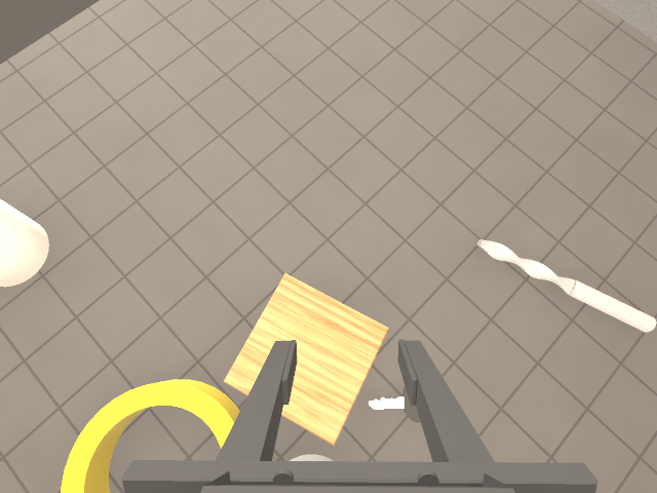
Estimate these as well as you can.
[request] What's the 3D distance the spot at pixel (605, 407) to the spot at pixel (234, 311), in cm? Leave out the unit.
[reply] 25.1
[request] Not the pixel distance, the real one: how far is the spot at pixel (428, 285) from the cube at (321, 354), in cm? Leave out the unit.
[reply] 10.7
[request] What depth does the camera see the spot at pixel (170, 153) at, in cm? Leave out the unit.
[reply] 28.0
[request] Tell me if the spot at pixel (428, 285) is nearer to the camera than 50 cm.
[reply] yes
